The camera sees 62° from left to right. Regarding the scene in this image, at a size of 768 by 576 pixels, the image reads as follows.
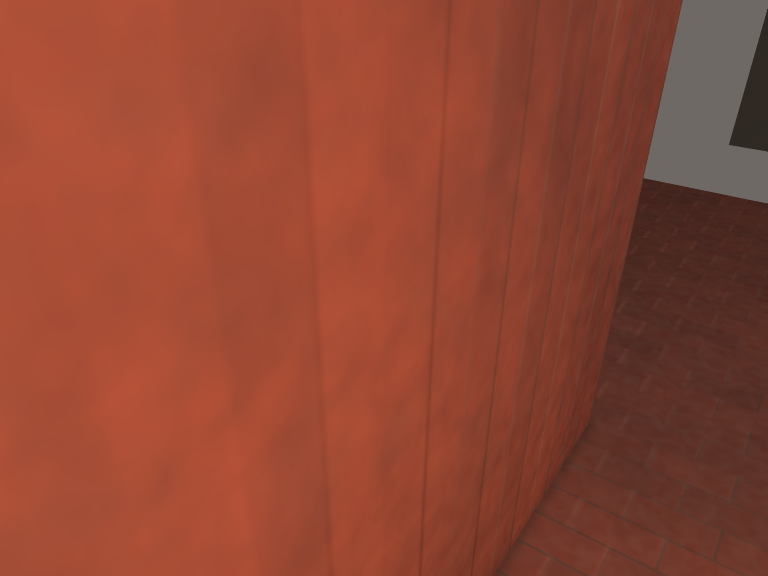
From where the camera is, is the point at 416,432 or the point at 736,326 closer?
the point at 416,432

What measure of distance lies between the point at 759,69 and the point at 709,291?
250.4cm

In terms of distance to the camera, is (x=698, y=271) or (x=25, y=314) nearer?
(x=25, y=314)

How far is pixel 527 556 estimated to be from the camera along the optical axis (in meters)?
1.72

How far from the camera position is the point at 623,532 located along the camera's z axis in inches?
70.28

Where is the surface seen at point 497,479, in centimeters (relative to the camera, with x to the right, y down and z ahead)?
(25.1, 42.4, 141.2)

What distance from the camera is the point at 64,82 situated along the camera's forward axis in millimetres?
368

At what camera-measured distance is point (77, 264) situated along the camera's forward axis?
409 millimetres

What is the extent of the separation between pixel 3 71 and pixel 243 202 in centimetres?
20.2

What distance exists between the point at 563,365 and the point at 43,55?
144.9 centimetres

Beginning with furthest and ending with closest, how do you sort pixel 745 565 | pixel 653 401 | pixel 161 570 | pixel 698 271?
pixel 698 271 > pixel 653 401 > pixel 745 565 > pixel 161 570

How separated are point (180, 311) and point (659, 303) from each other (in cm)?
272.8

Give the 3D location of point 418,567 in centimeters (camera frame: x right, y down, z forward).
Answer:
(6.2, 50.2, 114.5)

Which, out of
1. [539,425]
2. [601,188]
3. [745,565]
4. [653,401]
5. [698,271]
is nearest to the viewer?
[601,188]

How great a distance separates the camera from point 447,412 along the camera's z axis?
1.03 m

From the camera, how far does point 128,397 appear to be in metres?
0.48

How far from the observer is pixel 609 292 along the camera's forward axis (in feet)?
5.95

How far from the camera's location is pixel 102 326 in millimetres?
439

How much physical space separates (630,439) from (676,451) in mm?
141

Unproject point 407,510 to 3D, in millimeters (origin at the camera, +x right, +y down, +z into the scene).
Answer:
(37, 355, 1017)

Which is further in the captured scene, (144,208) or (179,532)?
(179,532)

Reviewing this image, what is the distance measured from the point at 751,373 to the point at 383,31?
2351 mm

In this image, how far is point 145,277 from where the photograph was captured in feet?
1.50
